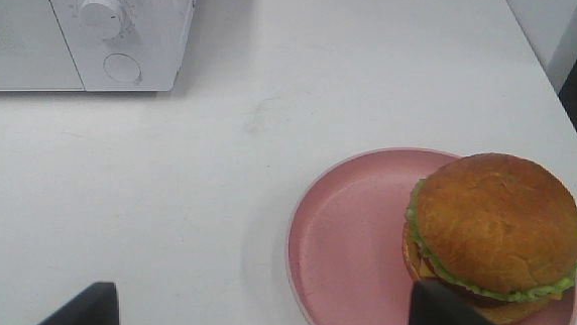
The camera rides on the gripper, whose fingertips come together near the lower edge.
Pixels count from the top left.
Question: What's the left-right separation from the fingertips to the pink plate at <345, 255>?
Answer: For the pink plate at <345, 255>: 6.9 cm to the right.

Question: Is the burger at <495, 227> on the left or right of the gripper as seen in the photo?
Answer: Should be right.

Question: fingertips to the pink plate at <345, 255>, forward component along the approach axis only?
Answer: Roughly 24.8 cm.

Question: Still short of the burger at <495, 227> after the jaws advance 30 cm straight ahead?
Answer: No.

